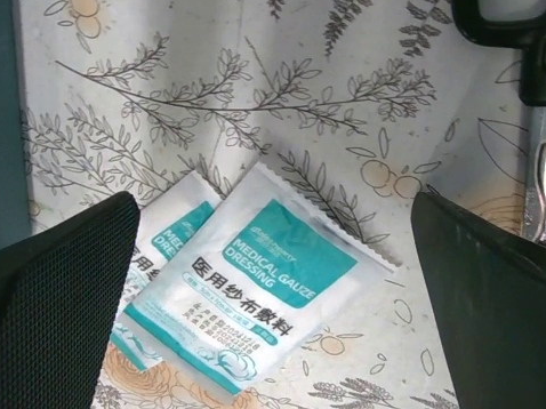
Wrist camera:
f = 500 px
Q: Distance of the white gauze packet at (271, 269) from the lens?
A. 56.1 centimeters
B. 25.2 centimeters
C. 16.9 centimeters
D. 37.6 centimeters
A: C.
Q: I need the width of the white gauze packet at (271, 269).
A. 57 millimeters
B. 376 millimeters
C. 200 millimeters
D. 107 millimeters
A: A.
